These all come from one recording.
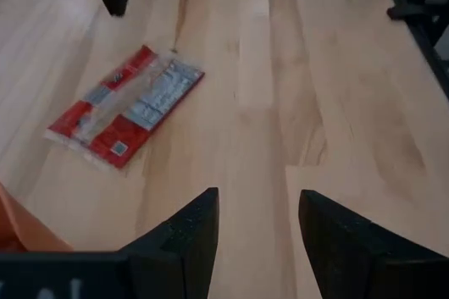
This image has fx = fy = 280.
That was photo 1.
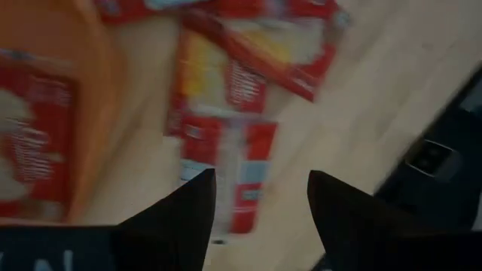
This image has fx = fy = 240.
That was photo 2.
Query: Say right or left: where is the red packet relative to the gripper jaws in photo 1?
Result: Left
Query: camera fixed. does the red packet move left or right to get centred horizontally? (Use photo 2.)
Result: Right
